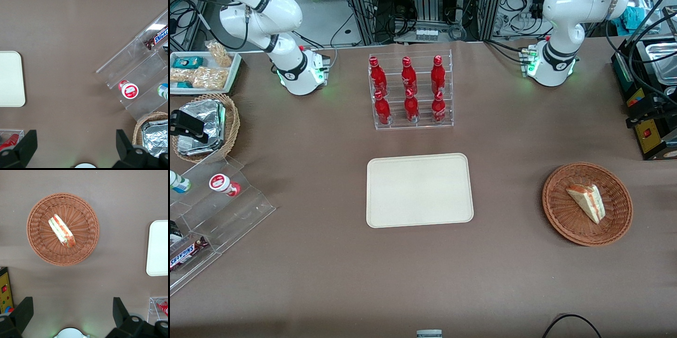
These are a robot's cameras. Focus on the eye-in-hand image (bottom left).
Query: How far apart are the shallow reddish-brown wicker basket at (39, 245) and point (87, 224) in real space, point to point?
Result: 22.7 cm
Query: i need the depth for the shallow reddish-brown wicker basket at (39, 245)
Result: 58.6 cm
Query: What is the depth value of the sandwich at (62, 230)?
Result: 50.3 cm
Query: What distance is point (151, 319) from the camera at?
Result: 72.7 cm
